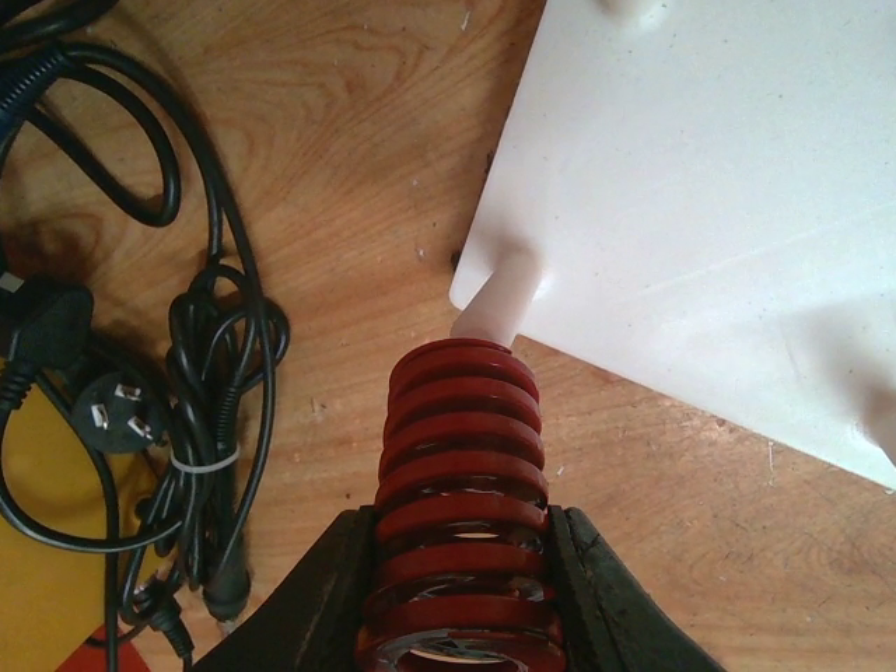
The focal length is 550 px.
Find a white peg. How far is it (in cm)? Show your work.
Pixel: (497, 297)
Endpoints: (483, 285), (526, 307)
Apparent size = sqrt((526 - 483)^2 + (307 - 285)^2) = 48 px
Real size: about 1.3 cm
Distance from the camera = focal length * real size / apparent size = 550 * 1.3 / 48 = 14.9 cm
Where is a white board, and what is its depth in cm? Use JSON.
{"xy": [700, 196], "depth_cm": 15.2}
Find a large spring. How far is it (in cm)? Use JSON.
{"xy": [462, 462], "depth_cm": 8.5}
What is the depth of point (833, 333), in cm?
15.6
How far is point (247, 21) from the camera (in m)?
0.179
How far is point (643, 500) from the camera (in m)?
0.210
